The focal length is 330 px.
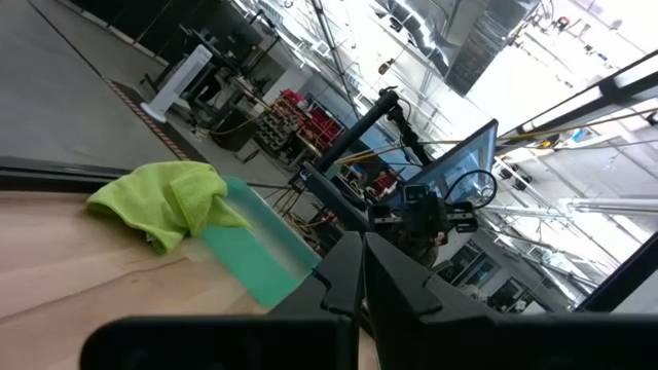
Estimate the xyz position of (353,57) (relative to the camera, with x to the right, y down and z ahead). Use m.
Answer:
(0.265, -1.628, 4.123)

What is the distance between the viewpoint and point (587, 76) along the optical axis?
262.0 cm

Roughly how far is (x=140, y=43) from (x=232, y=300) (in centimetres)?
420.6

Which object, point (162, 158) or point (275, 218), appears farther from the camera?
point (162, 158)

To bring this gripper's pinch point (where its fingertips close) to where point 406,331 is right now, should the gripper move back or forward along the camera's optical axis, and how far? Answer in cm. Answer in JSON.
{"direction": "back", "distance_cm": 4.6}

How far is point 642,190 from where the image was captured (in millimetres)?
2940

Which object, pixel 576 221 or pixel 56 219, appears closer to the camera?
pixel 56 219

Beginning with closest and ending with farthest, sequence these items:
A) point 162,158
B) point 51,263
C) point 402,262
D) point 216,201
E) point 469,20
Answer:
point 402,262, point 51,263, point 216,201, point 162,158, point 469,20

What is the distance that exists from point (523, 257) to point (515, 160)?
113.3 centimetres

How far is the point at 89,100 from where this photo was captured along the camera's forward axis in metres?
2.24

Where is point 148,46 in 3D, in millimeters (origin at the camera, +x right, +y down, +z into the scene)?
(-2051, -1583, 3690)

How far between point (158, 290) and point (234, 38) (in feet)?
13.81

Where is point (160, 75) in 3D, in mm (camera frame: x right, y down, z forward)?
(-1851, -1220, 3578)

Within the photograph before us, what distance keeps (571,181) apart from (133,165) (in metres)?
4.13

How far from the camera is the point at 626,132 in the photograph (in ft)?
8.92

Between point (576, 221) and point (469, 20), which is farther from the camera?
point (576, 221)

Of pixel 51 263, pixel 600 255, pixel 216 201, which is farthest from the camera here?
pixel 600 255

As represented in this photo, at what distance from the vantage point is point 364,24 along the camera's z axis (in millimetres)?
4033

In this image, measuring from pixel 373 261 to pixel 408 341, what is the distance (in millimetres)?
26

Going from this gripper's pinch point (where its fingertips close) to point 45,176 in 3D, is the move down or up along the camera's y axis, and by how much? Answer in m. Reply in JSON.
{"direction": "up", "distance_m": 0.030}

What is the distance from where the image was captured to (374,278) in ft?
0.28

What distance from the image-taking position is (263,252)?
45.2 cm

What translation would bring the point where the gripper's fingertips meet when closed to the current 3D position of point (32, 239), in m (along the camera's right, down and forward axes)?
(-0.237, 0.020, 0.140)

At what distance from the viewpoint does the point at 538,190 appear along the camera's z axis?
12.526 ft

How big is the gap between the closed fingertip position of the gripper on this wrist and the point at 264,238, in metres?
0.42

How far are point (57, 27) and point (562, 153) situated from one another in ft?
15.76

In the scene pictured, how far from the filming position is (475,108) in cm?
389.1
